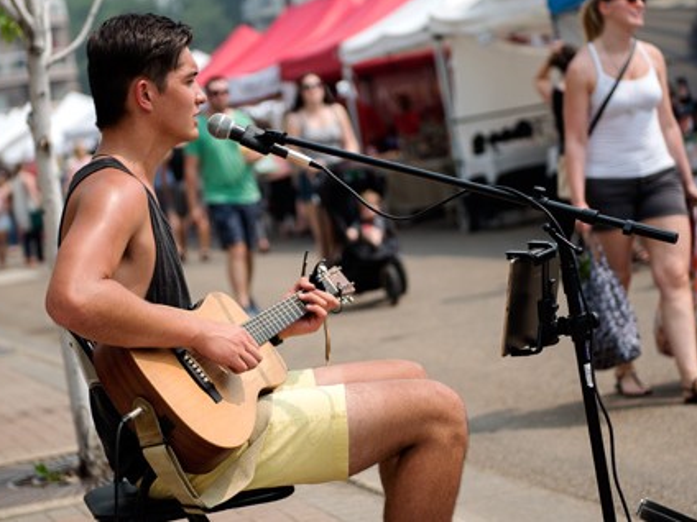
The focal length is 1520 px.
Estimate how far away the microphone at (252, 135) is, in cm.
385.7
